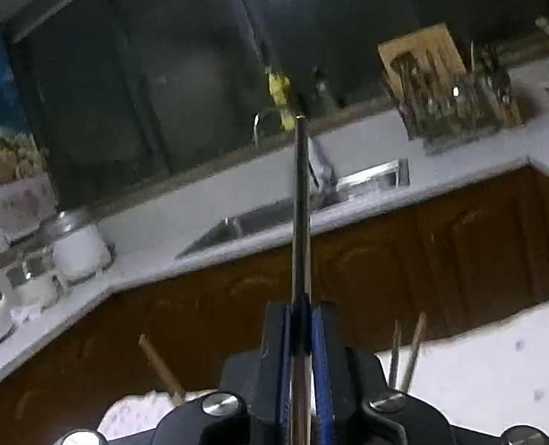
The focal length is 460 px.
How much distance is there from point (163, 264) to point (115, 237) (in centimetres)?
75.4

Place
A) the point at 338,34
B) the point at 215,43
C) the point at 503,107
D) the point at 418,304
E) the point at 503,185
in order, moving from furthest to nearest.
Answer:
the point at 215,43
the point at 338,34
the point at 503,107
the point at 418,304
the point at 503,185

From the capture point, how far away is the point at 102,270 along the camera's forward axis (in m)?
1.866

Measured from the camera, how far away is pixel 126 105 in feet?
7.115

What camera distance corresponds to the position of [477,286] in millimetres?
1239

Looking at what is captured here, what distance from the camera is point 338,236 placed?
1311 mm

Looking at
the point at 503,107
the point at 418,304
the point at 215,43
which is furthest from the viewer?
the point at 215,43

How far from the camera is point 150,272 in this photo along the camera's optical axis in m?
1.503

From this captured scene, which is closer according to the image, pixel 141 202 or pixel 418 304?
pixel 418 304

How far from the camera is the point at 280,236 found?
4.407 ft

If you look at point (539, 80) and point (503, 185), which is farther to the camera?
point (539, 80)

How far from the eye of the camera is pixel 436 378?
0.499 metres

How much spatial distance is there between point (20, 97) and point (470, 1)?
7.709 feet

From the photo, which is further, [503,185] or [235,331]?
[235,331]

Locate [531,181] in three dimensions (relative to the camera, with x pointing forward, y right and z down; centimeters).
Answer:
(112.6, 71.7, -10.7)

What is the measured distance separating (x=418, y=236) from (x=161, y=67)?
4.876 feet

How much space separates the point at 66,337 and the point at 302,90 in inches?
53.57

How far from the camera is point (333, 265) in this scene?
133.7 centimetres

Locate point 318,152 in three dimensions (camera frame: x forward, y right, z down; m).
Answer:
(1.731, 0.168, -0.270)

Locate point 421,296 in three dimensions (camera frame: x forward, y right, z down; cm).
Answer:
(128.9, 43.3, 22.3)

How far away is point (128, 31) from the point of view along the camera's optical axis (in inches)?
81.27

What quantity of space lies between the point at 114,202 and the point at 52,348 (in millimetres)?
1050

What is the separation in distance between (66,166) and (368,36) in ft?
5.666
